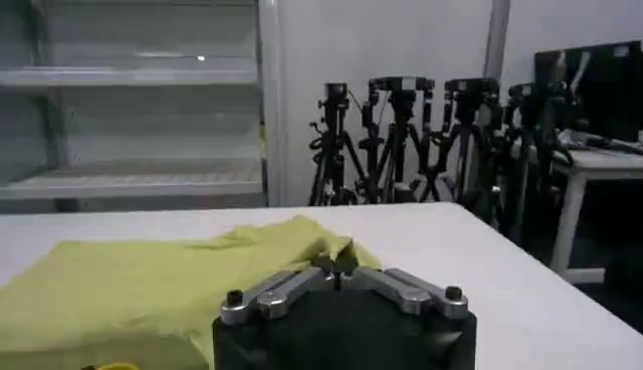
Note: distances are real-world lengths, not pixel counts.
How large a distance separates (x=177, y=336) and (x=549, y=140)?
4.380ft

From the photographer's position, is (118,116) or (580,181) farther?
(118,116)

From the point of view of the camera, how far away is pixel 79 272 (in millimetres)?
443

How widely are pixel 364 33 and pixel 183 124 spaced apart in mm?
929

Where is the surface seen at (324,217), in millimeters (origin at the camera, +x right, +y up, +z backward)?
(-3, -52, -668)

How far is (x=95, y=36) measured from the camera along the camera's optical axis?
1352mm

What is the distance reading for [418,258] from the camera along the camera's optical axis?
0.51m

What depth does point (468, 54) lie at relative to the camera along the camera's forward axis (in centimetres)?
164.7

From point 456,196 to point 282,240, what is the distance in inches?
36.40

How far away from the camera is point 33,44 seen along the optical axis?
130.7 cm

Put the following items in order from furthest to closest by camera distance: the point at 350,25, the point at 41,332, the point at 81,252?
1. the point at 350,25
2. the point at 81,252
3. the point at 41,332

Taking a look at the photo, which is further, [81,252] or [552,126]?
[552,126]

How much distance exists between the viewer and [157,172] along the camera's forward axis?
1290mm

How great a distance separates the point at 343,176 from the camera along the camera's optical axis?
116.4 cm

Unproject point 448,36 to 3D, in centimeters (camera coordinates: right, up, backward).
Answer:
(60.1, 75.4, -161.5)

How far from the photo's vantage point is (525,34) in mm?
1630

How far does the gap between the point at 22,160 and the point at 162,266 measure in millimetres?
1230

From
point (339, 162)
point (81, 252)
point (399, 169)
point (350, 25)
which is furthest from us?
point (350, 25)

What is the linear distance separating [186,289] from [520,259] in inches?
18.79

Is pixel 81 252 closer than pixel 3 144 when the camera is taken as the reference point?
Yes

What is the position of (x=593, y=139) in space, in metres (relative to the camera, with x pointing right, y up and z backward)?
(1.258, 0.245, -1.547)

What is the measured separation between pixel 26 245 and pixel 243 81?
0.72 m

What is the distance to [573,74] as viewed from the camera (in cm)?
139.4
